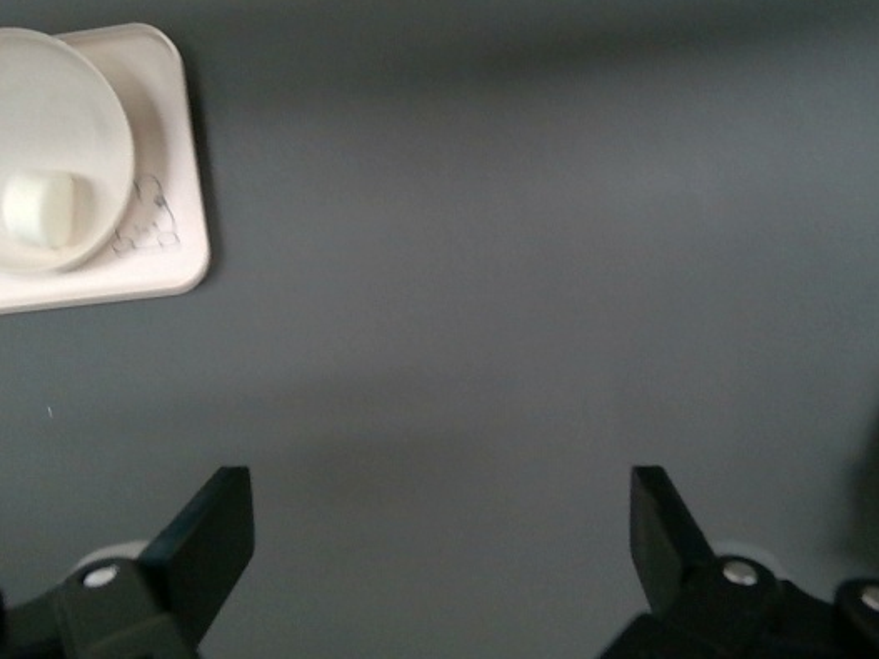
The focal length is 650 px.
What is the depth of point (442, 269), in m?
0.541
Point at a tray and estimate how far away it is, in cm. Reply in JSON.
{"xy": [159, 259], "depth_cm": 54.7}
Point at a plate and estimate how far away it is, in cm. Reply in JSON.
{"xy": [24, 124], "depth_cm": 54.1}
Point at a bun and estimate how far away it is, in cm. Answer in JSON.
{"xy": [44, 207], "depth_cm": 54.8}
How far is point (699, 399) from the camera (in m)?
0.539
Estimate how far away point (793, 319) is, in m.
0.529
